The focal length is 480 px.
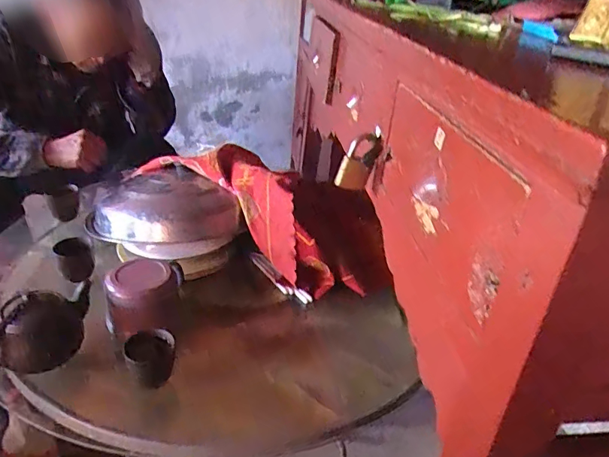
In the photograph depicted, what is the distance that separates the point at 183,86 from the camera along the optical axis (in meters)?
2.400

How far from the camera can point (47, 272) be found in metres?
0.894

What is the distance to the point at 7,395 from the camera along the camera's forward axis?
24.93 inches

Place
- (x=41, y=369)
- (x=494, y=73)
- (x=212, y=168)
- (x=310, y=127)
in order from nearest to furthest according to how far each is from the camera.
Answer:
(x=41, y=369), (x=494, y=73), (x=212, y=168), (x=310, y=127)

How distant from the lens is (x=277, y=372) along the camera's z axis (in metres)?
0.700

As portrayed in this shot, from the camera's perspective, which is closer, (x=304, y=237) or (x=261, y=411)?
(x=261, y=411)

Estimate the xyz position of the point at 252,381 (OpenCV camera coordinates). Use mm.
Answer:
(-73, 216, 682)

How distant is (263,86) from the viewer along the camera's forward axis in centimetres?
208.0

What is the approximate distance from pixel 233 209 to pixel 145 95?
2.014 ft

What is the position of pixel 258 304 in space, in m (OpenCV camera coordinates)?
(-0.079, 0.130, 0.825)

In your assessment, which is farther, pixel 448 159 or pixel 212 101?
pixel 212 101

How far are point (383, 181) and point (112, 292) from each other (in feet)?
1.396

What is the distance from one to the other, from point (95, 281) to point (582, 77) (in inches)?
26.38

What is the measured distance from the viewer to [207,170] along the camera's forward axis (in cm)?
89.4

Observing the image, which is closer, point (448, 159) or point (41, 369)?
point (448, 159)

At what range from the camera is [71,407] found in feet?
2.114

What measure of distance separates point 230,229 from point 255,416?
1.005 feet

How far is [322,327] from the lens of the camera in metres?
0.829

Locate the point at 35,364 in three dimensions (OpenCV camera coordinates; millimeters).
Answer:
(-349, 177, 626)

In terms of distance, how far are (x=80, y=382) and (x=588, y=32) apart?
713mm

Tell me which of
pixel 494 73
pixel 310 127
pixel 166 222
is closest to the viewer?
pixel 494 73

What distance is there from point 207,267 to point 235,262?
2.06 inches

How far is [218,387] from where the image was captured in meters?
0.676
